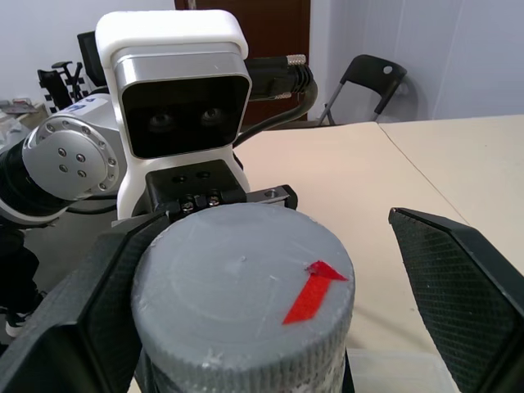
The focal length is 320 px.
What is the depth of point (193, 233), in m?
0.079
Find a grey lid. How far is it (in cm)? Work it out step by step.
Position in the image: (221, 278)
Edge pixels: (132, 298), (353, 298)
Size in the image = 353 - 132 = 221 px
Actual size ≈ 4.5 cm
Distance from the camera = focal length * actual size / size in the image = 320 * 4.5 / 221 = 6.5 cm
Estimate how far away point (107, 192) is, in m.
0.233
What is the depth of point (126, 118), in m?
0.110
